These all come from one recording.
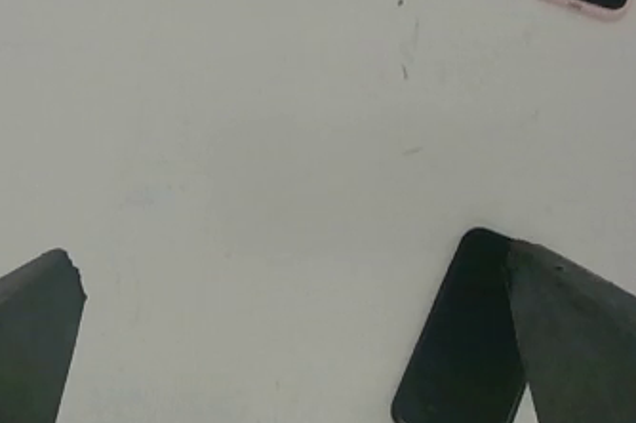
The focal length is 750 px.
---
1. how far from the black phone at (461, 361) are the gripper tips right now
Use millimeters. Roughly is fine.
around 383 mm
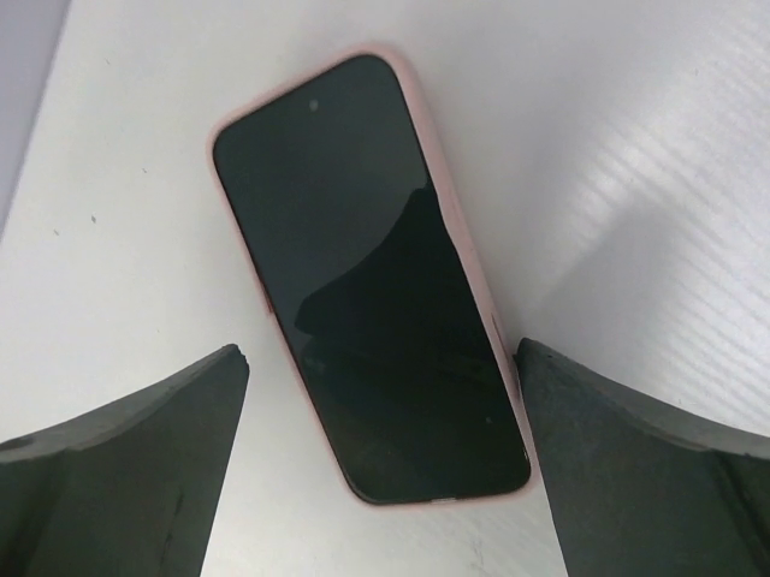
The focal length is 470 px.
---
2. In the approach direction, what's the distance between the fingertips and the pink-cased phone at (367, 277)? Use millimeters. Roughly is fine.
around 19 mm
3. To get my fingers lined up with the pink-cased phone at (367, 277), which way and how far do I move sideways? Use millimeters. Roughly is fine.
left 5 mm
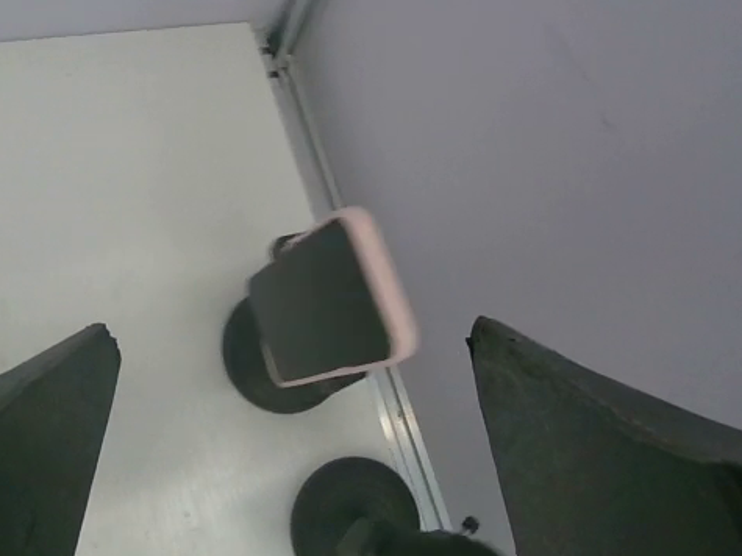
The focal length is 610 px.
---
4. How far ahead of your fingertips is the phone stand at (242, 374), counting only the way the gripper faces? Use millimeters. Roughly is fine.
around 170 mm
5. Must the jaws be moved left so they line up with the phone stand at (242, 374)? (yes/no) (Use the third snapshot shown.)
yes
